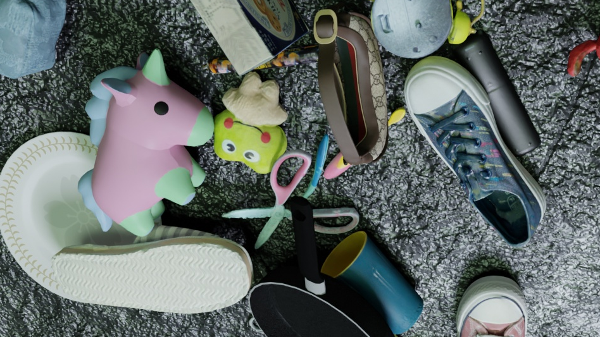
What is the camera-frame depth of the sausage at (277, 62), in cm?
66.4
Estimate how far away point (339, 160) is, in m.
0.679
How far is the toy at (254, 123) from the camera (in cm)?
68.3
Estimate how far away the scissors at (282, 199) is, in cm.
71.7
